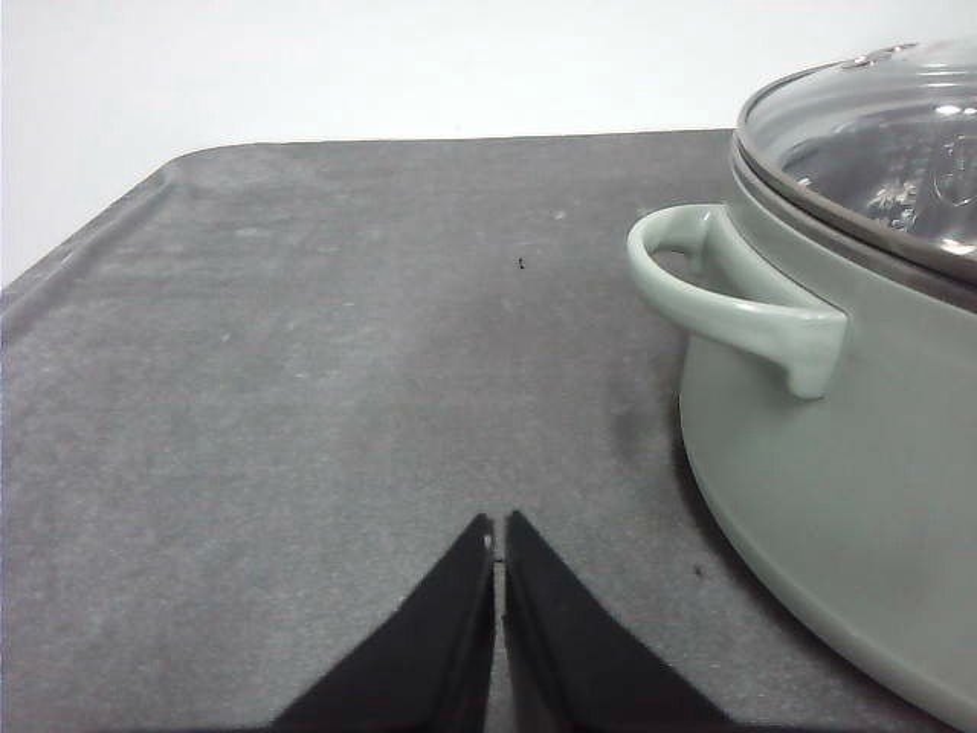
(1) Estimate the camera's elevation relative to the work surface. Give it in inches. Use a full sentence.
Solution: The camera is 8.3 in above the work surface.
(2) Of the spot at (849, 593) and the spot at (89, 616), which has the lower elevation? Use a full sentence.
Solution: Of the spot at (849, 593) and the spot at (89, 616), the spot at (89, 616) is lower.
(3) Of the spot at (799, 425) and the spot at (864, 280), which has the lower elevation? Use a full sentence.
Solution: Of the spot at (799, 425) and the spot at (864, 280), the spot at (799, 425) is lower.
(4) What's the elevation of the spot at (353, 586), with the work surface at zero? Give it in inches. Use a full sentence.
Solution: Relative to the work surface, the height of the spot at (353, 586) is 0.0 in.
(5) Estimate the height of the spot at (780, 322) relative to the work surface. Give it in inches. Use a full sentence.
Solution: Relative to the work surface, the height of the spot at (780, 322) is 4.9 in.
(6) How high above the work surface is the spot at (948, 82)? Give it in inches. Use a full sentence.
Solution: Measured up from the work surface, the spot at (948, 82) is at 5.6 in.
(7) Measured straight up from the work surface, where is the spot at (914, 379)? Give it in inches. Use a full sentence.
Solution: Relative to the work surface, the height of the spot at (914, 379) is 4.7 in.
